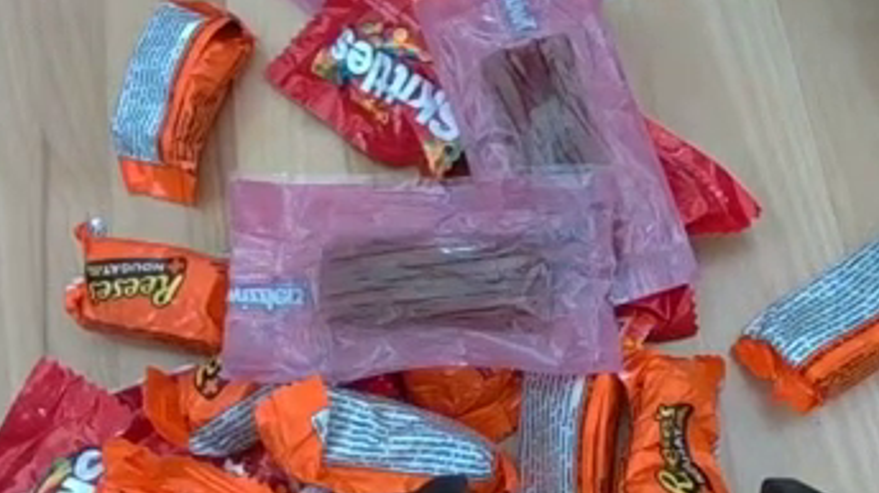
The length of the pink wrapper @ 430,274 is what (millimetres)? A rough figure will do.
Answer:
109
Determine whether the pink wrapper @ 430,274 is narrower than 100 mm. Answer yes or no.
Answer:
Yes
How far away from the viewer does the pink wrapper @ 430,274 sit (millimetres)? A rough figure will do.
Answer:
232
